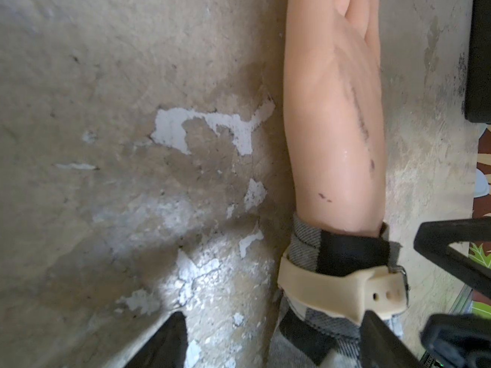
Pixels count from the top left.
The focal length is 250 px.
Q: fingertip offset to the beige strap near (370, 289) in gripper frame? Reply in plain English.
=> In gripper coordinates, the offset from the fingertips to the beige strap is 4 centimetres right, 0 centimetres up and 1 centimetre forward.
